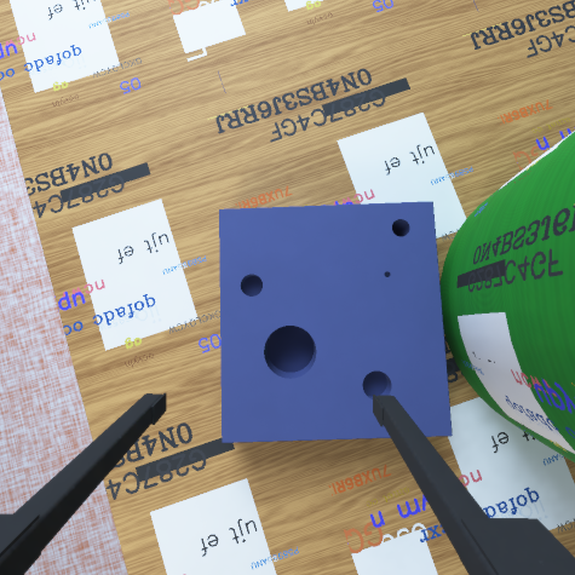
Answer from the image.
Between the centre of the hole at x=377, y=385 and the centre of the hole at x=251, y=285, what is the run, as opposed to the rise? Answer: Around 116 mm
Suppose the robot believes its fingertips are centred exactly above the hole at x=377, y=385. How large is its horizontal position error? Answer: Around 72 mm
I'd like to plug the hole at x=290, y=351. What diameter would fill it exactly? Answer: Around 38 mm
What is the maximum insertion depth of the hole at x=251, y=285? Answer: Around 10 mm
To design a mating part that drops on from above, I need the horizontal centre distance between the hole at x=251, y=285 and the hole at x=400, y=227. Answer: Around 120 mm
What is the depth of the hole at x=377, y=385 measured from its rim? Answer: Around 12 mm
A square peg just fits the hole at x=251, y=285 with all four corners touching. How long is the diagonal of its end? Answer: Around 17 mm
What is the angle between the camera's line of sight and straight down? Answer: Around 6 degrees
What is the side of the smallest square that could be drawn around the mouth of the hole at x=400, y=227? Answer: Around 13 mm
